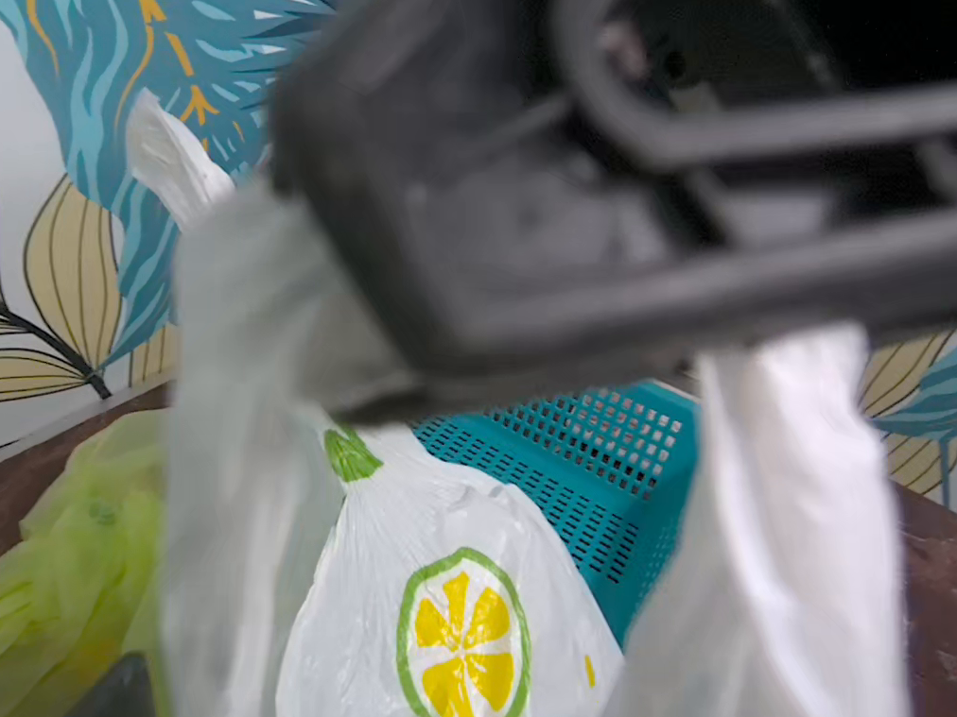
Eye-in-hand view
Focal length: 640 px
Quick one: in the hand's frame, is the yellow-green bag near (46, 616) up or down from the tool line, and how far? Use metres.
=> 0.186 metres down
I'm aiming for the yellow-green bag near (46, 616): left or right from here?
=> left
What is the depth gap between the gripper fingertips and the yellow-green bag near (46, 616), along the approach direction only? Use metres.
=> about 0.160 metres
